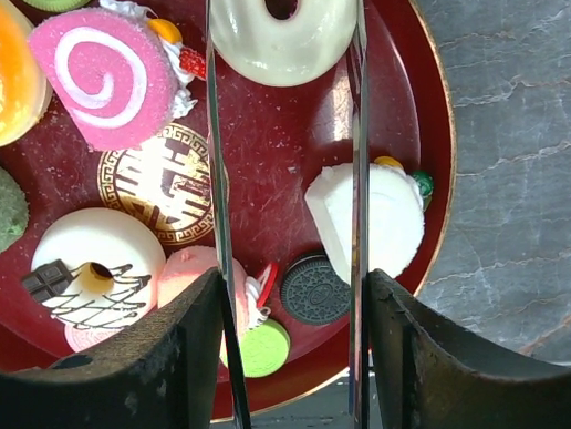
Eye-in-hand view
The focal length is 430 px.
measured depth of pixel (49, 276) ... 22cm
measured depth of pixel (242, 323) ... 23cm
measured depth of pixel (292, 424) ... 31cm
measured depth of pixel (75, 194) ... 24cm
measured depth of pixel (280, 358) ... 27cm
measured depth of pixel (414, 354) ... 9cm
